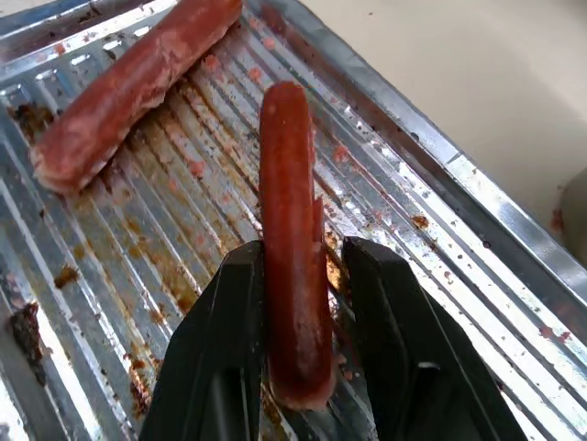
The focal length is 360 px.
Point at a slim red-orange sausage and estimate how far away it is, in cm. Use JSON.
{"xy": [291, 248], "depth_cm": 8.7}
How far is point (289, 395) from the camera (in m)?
0.08
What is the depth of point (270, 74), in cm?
13.0
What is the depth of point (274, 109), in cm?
9.8
